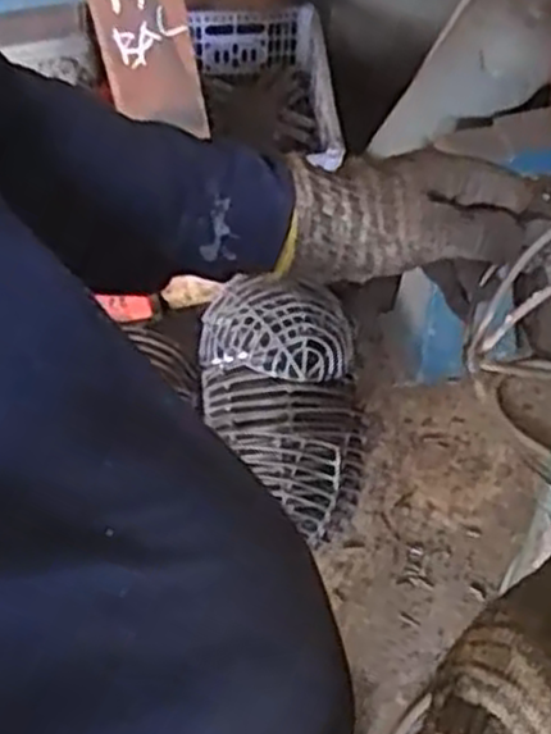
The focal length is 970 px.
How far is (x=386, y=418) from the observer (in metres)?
1.614

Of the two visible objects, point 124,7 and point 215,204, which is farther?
point 124,7

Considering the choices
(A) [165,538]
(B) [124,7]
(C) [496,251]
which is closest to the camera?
(A) [165,538]

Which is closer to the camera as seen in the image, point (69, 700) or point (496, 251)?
point (69, 700)

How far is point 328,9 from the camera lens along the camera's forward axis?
198.1cm

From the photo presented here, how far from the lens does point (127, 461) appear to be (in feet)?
1.118

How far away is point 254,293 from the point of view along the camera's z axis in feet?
4.903

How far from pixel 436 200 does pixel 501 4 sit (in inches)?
36.16

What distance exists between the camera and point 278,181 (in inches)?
20.87

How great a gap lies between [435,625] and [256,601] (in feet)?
3.510

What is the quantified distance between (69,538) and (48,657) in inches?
1.72

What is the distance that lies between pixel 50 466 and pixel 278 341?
3.833ft

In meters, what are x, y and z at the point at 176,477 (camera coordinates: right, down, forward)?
(-0.036, 0.041, 0.358)

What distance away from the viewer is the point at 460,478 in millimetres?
1531

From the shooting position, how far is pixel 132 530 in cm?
32.5

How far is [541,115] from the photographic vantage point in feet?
4.584

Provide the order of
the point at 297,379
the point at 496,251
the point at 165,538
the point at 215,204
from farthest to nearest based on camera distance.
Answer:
1. the point at 297,379
2. the point at 496,251
3. the point at 215,204
4. the point at 165,538

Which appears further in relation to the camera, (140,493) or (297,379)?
(297,379)

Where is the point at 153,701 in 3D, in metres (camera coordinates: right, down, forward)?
(-0.037, 0.102, 0.294)

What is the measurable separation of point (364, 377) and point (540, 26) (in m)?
0.631

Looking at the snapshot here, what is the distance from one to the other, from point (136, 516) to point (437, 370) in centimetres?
131.8

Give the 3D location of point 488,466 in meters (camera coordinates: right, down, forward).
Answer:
(0.343, 0.161, 1.534)

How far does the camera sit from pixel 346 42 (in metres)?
2.014
